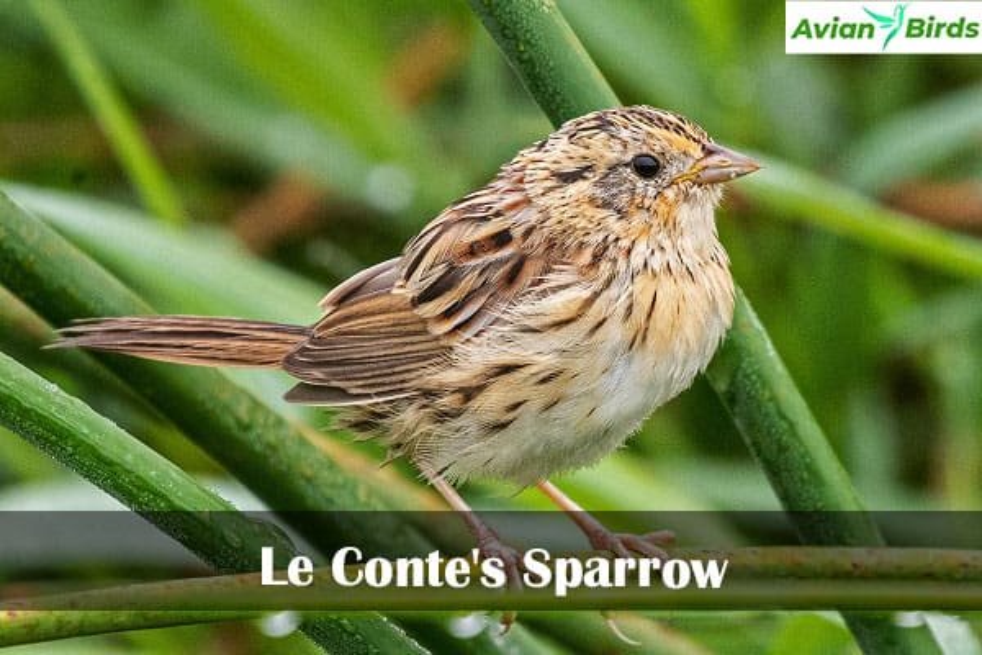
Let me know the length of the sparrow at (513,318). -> 11.8 centimetres
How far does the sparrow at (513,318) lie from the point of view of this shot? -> 38.1 centimetres
